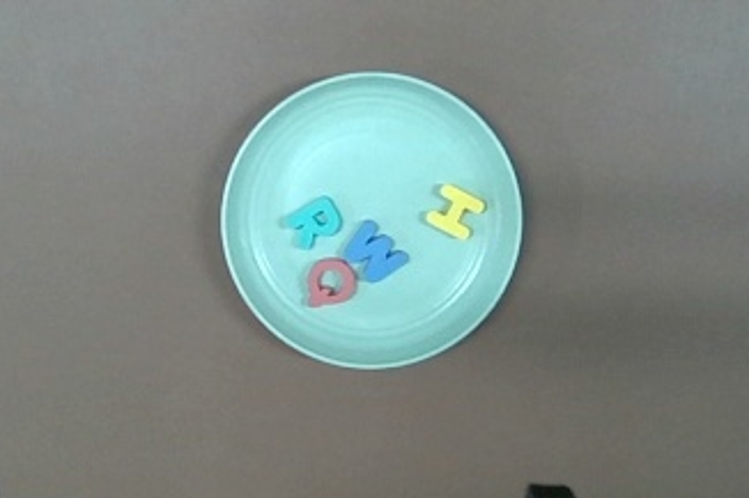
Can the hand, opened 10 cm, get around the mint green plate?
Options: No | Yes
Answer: No
